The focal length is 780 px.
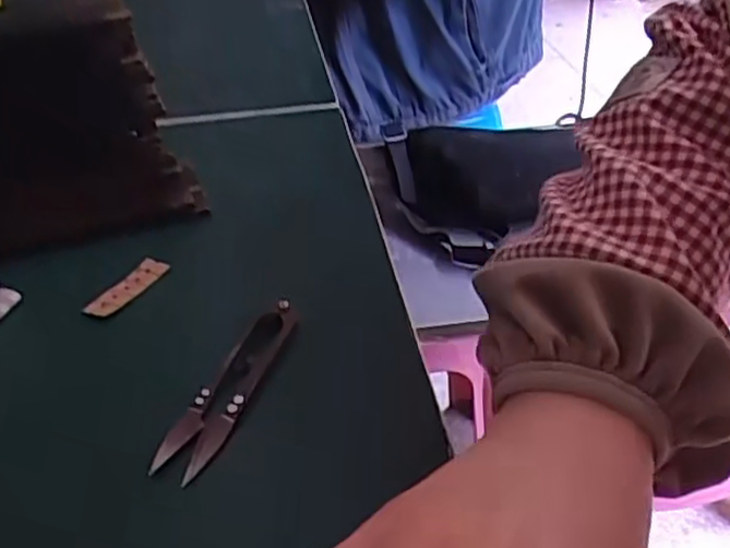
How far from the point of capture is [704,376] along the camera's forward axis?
0.249 m

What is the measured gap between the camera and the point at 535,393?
249 mm

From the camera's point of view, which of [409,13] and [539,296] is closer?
[539,296]

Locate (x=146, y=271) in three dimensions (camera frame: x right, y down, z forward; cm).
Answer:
(-11.2, -0.1, 40.8)

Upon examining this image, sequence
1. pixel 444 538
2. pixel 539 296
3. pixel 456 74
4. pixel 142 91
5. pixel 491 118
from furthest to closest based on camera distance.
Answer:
1. pixel 491 118
2. pixel 456 74
3. pixel 142 91
4. pixel 539 296
5. pixel 444 538

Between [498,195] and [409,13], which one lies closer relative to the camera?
[498,195]

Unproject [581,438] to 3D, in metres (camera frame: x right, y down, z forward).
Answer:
(0.066, 0.050, 0.236)

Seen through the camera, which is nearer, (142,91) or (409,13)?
(142,91)

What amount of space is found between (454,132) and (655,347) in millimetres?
743

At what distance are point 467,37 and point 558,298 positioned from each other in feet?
2.955

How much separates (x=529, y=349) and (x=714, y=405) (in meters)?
0.063

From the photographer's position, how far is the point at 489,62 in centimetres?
115.9

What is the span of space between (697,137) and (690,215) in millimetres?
45

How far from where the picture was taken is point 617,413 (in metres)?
0.243

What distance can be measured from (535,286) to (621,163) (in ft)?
0.220

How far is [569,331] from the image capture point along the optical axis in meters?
0.252

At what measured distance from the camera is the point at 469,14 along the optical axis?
1082 millimetres

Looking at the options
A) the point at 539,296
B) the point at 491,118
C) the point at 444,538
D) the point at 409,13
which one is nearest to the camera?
the point at 444,538

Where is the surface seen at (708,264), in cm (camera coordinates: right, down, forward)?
(12.6, -0.3, 28.0)

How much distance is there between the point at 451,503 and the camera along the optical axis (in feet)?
0.716

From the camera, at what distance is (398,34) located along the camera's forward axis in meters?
1.037

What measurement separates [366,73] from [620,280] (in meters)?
0.881

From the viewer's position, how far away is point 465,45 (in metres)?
1.094
